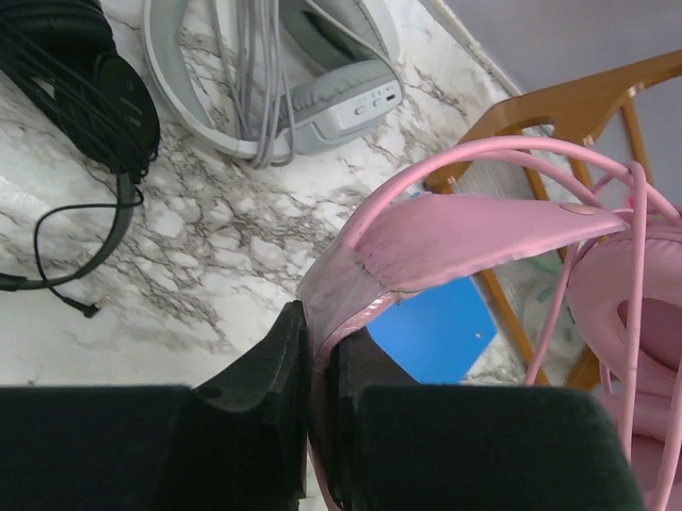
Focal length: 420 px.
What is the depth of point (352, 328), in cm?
11.1
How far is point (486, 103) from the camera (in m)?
0.562
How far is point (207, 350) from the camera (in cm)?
35.9
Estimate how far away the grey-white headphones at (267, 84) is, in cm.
32.9
